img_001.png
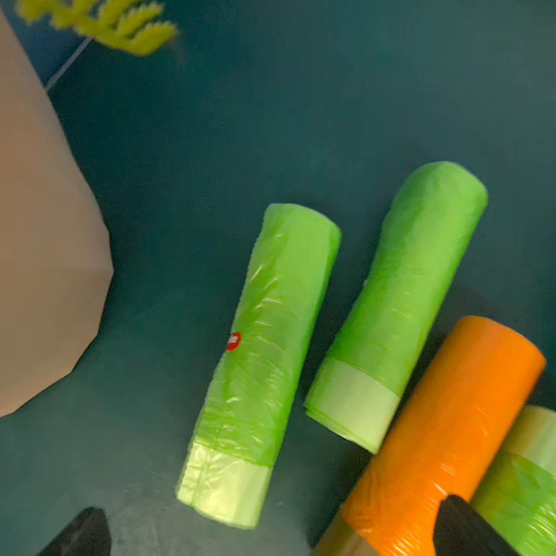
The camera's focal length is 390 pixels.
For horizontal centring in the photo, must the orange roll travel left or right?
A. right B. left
B

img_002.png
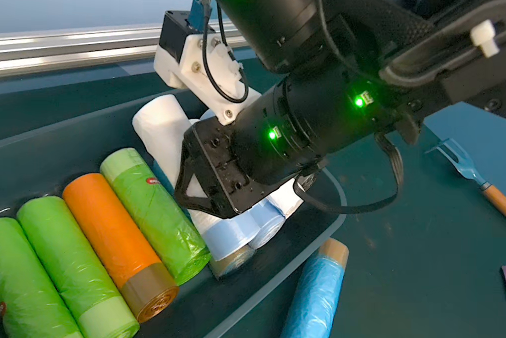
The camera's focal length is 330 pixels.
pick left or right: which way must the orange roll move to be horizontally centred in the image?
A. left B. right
B

